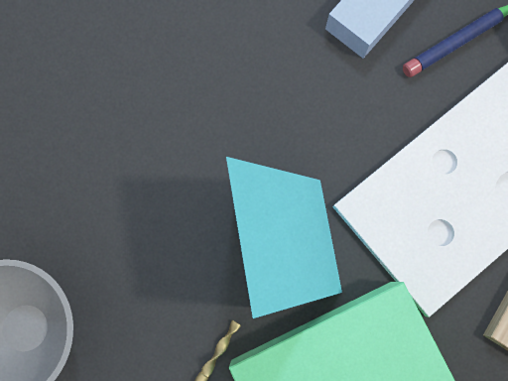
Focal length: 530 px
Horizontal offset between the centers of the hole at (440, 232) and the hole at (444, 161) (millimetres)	49
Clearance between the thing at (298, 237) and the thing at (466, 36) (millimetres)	98
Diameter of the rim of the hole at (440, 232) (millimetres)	18
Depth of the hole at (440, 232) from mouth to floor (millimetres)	5
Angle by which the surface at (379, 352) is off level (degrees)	0
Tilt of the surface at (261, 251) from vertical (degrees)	28
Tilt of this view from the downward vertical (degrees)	10
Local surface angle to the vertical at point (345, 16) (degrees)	90
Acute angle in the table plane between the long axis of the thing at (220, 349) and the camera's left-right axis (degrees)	58
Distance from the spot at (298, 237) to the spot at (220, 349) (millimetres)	95
